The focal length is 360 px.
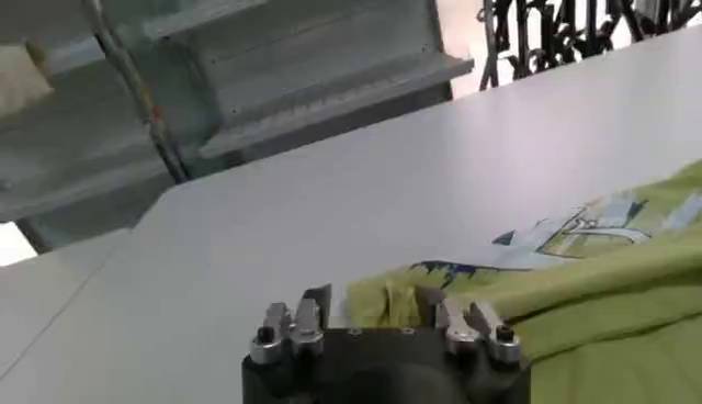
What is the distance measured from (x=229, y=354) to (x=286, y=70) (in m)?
1.30

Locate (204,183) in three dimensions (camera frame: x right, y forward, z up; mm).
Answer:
(-256, 627, 39)

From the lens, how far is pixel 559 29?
1.23 metres

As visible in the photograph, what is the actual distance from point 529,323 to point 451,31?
4.786ft

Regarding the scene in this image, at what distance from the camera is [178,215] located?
1.758ft

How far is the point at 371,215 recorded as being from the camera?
380 millimetres

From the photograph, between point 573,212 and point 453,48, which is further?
point 453,48

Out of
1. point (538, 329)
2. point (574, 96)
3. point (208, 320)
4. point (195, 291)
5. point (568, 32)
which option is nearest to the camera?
point (538, 329)

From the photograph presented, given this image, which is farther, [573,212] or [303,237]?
[303,237]

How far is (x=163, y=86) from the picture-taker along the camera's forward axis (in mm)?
1221

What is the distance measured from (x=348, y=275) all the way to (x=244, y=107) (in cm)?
128.1

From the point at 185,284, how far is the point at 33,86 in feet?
3.44

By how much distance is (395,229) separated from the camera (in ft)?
1.14

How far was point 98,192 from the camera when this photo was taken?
1163mm

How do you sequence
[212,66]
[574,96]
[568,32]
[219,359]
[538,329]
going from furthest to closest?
[212,66]
[568,32]
[574,96]
[219,359]
[538,329]

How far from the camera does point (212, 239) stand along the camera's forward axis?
1.437 ft

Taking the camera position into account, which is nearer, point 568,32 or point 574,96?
point 574,96

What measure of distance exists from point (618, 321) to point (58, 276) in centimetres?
60.0

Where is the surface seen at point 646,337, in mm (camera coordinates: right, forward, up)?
(159, 193, -70)

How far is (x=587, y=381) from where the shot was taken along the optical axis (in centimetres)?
18.3

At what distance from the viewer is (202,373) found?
0.853 feet

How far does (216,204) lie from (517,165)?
404 mm

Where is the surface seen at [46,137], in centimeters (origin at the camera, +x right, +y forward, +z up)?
(-119.5, 140.5, 26.9)
